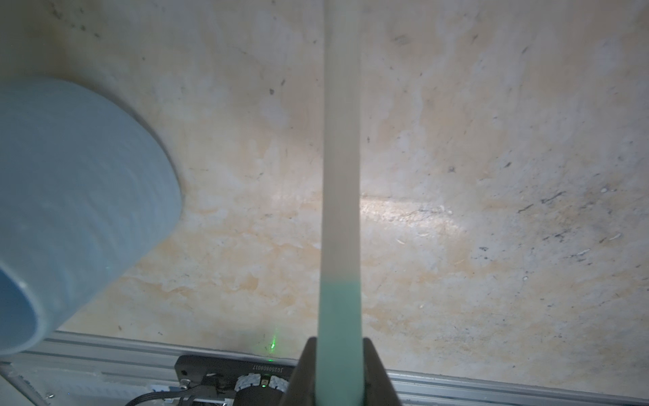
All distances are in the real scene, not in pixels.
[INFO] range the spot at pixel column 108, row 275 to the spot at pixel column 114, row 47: 4 inches.
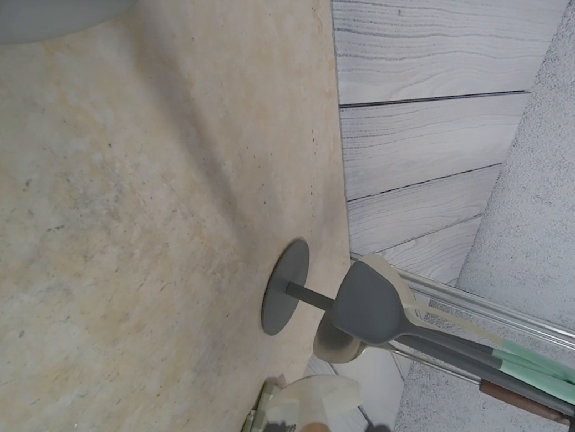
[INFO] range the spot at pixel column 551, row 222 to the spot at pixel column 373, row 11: 16 inches.
